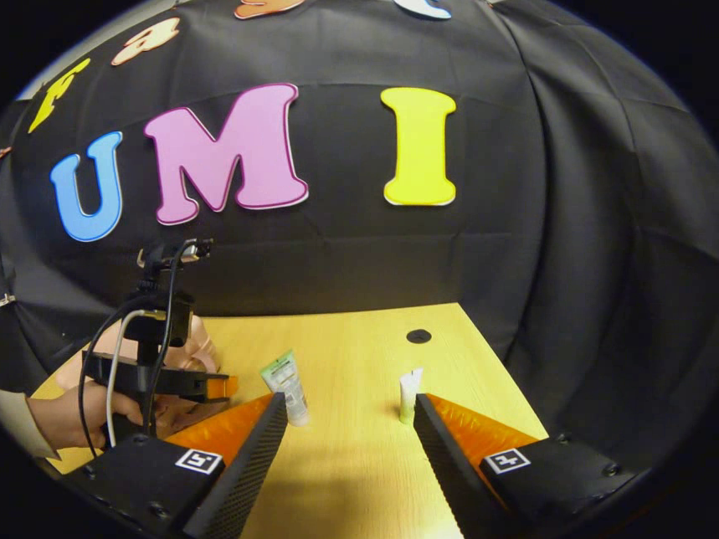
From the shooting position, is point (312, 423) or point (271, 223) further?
point (271, 223)

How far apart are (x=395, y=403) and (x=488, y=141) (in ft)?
2.18

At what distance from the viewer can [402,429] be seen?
1.080ft

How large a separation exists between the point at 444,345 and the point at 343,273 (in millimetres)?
294

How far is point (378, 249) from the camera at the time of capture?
23.67 inches

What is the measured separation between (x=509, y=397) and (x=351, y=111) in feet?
2.20

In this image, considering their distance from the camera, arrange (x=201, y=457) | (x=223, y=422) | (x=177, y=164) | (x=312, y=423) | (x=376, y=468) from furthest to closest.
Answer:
1. (x=177, y=164)
2. (x=312, y=423)
3. (x=376, y=468)
4. (x=223, y=422)
5. (x=201, y=457)

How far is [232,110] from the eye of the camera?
414 mm

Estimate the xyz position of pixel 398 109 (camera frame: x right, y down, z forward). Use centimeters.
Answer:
(8.8, -38.7, 47.2)

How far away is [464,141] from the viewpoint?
518 mm

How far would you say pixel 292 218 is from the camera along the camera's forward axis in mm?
538

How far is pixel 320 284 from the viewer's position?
0.63 metres

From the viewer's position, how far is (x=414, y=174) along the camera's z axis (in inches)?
20.96

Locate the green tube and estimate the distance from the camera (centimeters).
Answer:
[286,386], 31.3 centimeters

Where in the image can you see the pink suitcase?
(190, 351)

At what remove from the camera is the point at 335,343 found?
56.8cm

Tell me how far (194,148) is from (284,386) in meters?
0.54

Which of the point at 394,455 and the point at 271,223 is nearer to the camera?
the point at 394,455

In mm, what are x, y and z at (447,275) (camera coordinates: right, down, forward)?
(224, 17, 656)

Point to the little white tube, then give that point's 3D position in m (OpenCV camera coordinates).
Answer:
[408, 395], at (0.067, 0.186, 0.312)

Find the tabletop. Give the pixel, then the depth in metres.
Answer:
[352,474], 0.253 metres
